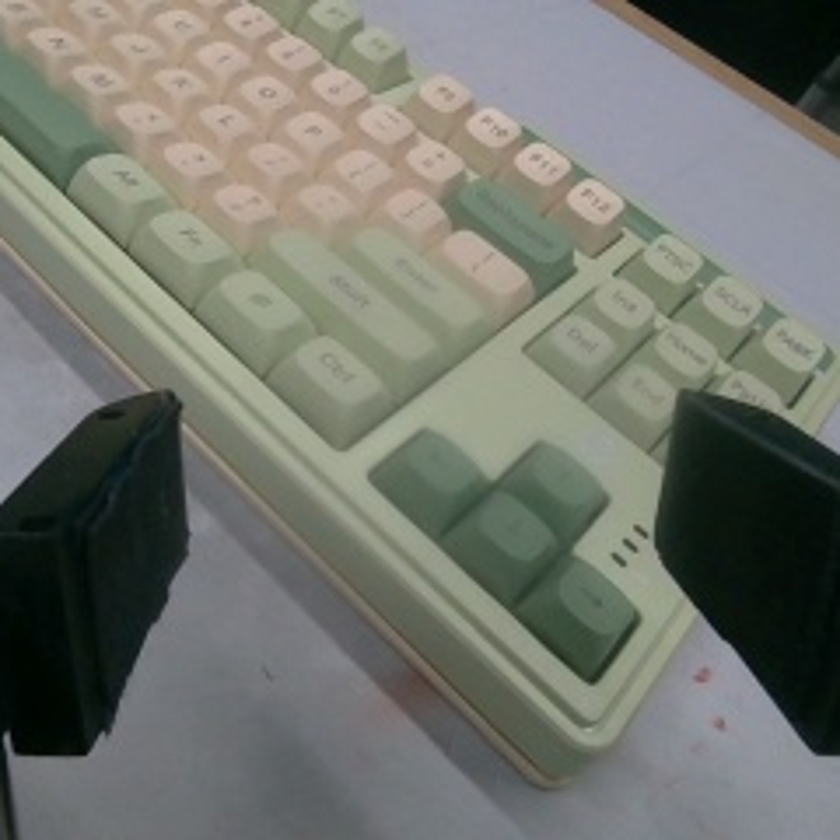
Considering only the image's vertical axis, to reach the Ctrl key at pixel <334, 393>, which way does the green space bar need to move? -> Down.
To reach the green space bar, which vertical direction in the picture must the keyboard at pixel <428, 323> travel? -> Up.
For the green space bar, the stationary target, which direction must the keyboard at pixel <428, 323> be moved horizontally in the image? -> Left.
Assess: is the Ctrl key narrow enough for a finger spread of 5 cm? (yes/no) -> Yes.
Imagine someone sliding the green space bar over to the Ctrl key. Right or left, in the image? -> Right.
